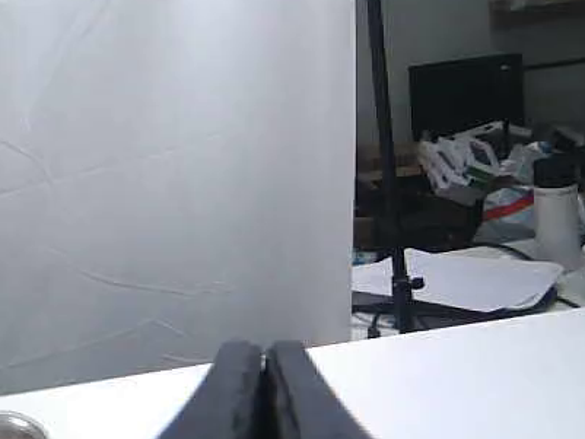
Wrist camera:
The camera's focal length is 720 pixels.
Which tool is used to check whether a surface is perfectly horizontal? A spirit level
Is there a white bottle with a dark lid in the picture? Yes, on the right.
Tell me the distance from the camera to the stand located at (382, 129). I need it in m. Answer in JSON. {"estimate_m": 1.036}
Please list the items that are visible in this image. White tabletop, pale backdrop, black pole, papers, plastic bags, bottle, dark screen, round metallic object, gripper
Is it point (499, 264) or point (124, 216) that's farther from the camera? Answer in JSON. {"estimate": "point (499, 264)"}
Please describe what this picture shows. A dark gripper extends over a white tabletop in front of a pale, creased backdrop, with a black pole, papers, plastic bags, a bottle and a dark screen in the cluttered area behind.
